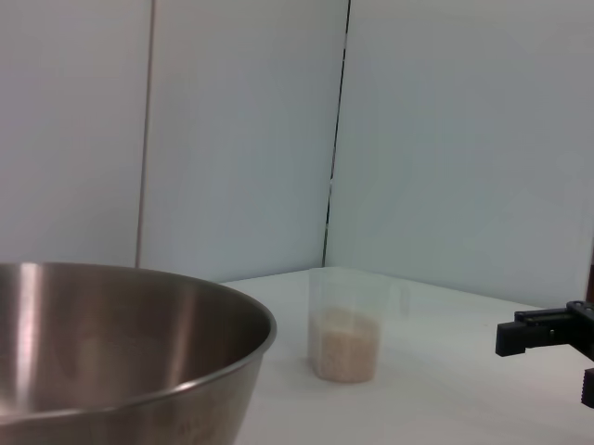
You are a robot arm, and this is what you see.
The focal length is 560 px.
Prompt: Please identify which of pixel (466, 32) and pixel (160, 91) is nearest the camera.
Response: Pixel (160, 91) is closer to the camera.

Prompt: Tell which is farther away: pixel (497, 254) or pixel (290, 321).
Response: Pixel (497, 254) lies farther out.

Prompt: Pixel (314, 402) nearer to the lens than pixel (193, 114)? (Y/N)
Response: Y

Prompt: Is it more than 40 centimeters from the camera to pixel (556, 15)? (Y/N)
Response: Y

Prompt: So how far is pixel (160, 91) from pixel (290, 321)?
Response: The distance is about 28.8 centimeters.

